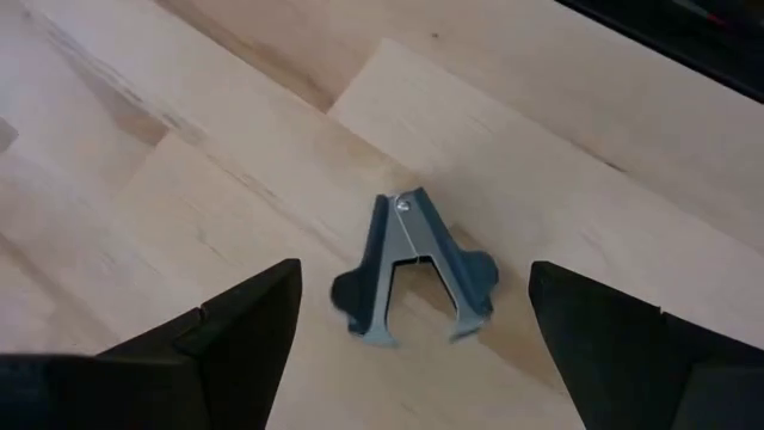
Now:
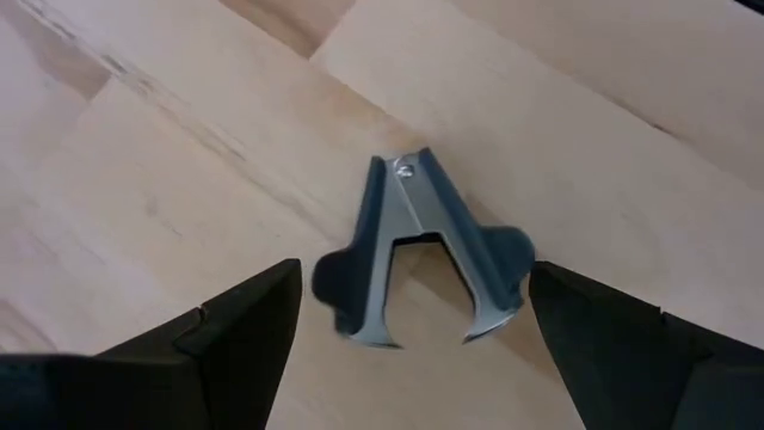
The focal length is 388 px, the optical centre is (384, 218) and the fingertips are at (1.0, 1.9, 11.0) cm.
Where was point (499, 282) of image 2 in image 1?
[474, 295]
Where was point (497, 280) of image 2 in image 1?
[472, 293]
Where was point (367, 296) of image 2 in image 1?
[373, 305]
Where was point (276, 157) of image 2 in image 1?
[299, 194]
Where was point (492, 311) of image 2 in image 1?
[469, 317]
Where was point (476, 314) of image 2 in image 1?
[457, 320]
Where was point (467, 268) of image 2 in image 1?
[450, 283]
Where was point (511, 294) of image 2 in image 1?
[483, 304]
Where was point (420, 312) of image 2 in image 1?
[416, 318]
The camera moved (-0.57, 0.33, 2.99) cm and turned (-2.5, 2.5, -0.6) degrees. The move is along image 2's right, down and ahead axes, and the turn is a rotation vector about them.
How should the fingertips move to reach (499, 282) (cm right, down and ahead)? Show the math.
Match in image 1: (474, 295)
Lens distortion: small
With the camera's turn undone = (474, 295) rotated by (2.5, -2.5, 0.6) degrees = (455, 278)
Shift in x = 455 − 499 = -44 px
Pixels from centre = 455 − 384 = 71 px
Depth = (focal length × move right − pixels from centre × move ahead) ÷ shift = (388 × (-0.57) − 71 × 2.99) ÷ (-44) = (-221.16 − 212.29) ÷ (-44) = -433.45 ÷ (-44) = 9.9 cm
Right of the camera = (x − centre x) × depth ÷ focal length = (499 − 384) × 9.9 ÷ 388 = 2.9 cm
Down from the camera = (y − centre y) × depth ÷ focal length = (282 − 218) × 9.9 ÷ 388 = 1.6 cm
Offset = (right, down, depth) − fingertips = (2.9, 1.6, 9.9) − (1.0, 1.9, 11.0) = (1.9, -0.3, -1.1) cm
Would closing now pinch that exact spot? yes
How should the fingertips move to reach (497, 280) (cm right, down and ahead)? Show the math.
Match in image 1: (472, 293)
Lens distortion: small
With the camera's turn undone = (472, 293) rotated by (2.5, -2.5, 0.6) degrees = (453, 276)
Shift in x = 453 − 497 = -44 px
Pixels from centre = 453 − 384 = 69 px
Depth = (focal length × move right − pixels from centre × move ahead) ÷ shift = (388 × (-0.57) − 69 × 2.99) ÷ (-44) = (-221.16 − 206.31) ÷ (-44) = -427.47 ÷ (-44) = 9.7 cm
Right of the camera = (x − centre x) × depth ÷ focal length = (497 − 384) × 9.7 ÷ 388 = 2.8 cm
Down from the camera = (y − centre y) × depth ÷ focal length = (280 − 218) × 9.7 ÷ 388 = 1.6 cm
Offset = (right, down, depth) − fingertips = (2.8, 1.6, 9.7) − (1.0, 1.9, 11.0) = (1.8, -0.3, -1.3) cm
Would closing now pinch that exact spot? yes
